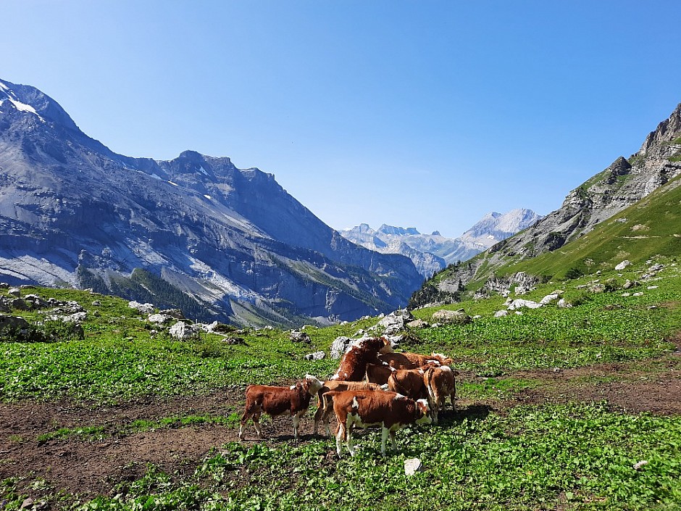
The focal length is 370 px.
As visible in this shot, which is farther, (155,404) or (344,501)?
(155,404)

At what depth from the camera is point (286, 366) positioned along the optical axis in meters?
29.0

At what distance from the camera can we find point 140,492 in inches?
463

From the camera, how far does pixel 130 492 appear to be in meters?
11.7

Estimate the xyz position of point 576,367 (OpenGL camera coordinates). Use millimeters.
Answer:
(14643, -6928, -23219)

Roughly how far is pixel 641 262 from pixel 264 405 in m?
90.2

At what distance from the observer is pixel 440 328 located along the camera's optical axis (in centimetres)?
3856

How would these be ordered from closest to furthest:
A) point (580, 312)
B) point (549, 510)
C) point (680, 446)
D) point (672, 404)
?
point (549, 510) < point (680, 446) < point (672, 404) < point (580, 312)

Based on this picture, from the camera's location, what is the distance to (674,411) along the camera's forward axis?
48.6 ft

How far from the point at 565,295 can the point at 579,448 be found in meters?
36.5

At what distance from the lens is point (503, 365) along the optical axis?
2541cm

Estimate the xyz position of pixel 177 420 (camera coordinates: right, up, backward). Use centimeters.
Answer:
(-763, -771, -1745)

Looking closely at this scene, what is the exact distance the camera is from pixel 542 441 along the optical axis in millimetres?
12914

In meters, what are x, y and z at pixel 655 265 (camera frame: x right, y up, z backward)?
(48.12, -1.55, -57.16)

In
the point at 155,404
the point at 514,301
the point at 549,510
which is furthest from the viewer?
the point at 514,301

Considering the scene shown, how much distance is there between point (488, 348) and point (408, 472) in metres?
21.4

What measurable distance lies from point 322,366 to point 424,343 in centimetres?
1090

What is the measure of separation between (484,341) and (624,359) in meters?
10.4

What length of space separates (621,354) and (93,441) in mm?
29781

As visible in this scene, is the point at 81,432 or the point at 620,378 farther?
the point at 620,378

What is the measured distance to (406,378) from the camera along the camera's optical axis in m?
17.3

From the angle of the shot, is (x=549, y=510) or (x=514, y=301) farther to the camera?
(x=514, y=301)

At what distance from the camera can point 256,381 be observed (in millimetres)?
24500
